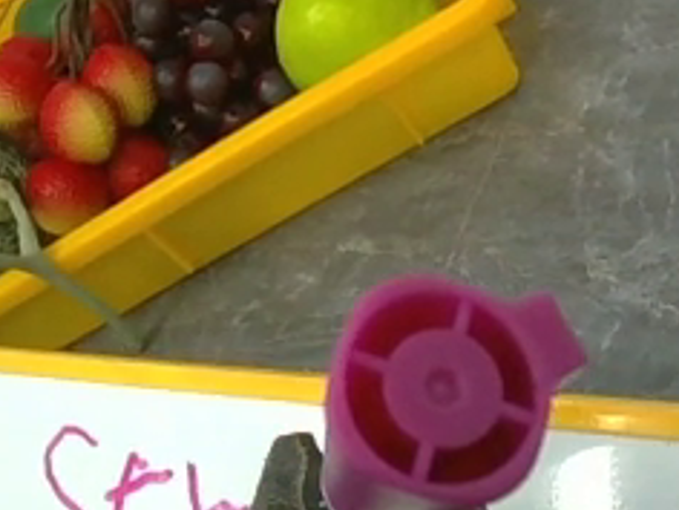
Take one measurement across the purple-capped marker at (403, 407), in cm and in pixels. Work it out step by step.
Physical size ≈ 1.5 cm
Opposite edges: (325, 396), (544, 429)
Size in pixels = √((544 − 325)² + (429 − 396)²) = 221 px
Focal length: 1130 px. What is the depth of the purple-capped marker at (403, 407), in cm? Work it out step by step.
Depth = focal length × physical size ÷ size in pixels = 1130 × 1.5 ÷ 221 = 7.7 cm
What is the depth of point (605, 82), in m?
0.47
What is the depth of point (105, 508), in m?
0.26
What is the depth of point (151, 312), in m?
0.54
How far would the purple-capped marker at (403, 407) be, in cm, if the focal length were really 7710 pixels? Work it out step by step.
Depth = focal length × physical size ÷ size in pixels = 7710 × 1.5 ÷ 221 = 52.3 cm
